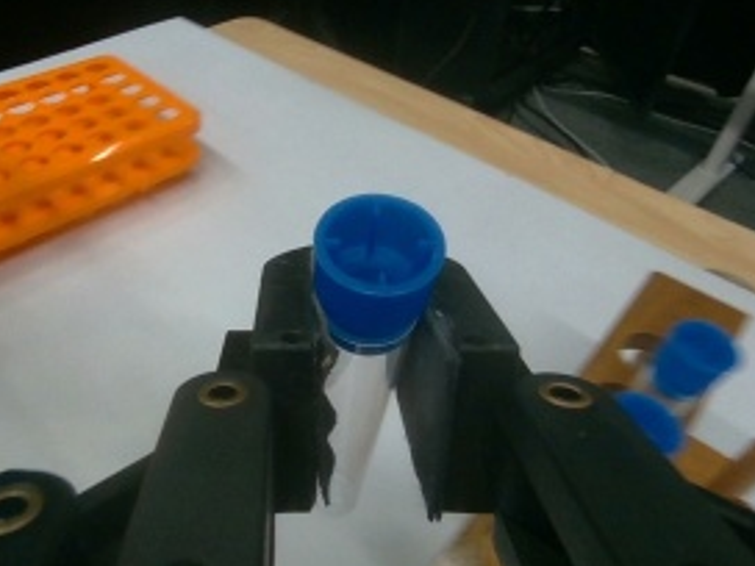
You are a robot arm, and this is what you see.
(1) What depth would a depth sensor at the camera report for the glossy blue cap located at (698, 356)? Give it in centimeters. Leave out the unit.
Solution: 15
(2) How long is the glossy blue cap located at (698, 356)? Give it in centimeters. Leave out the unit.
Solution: 2
